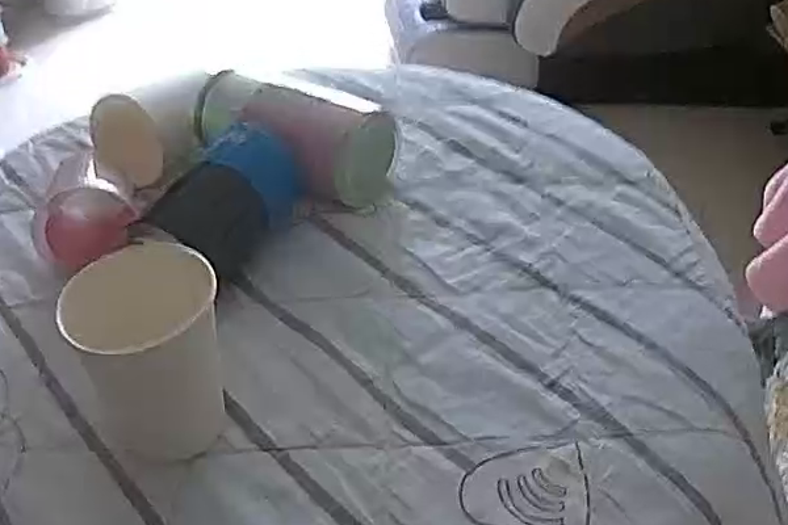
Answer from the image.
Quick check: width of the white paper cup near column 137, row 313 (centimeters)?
To fit around the white paper cup near column 137, row 313, the fingers should spread 6.0 cm.
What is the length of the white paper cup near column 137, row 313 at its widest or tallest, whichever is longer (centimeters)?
End to end, the white paper cup near column 137, row 313 spans about 10.0 cm.
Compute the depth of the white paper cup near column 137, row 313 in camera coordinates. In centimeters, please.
The white paper cup near column 137, row 313 sits 36.3 cm from the camera.
